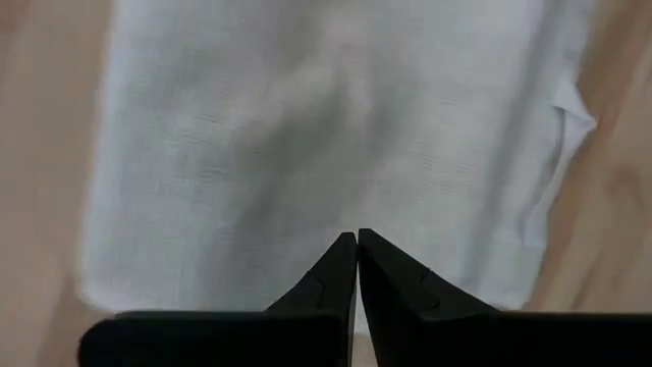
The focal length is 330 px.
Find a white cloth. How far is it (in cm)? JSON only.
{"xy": [313, 118], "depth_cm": 13.6}
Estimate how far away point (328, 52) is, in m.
0.13
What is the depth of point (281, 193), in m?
0.14
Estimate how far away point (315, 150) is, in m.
0.14
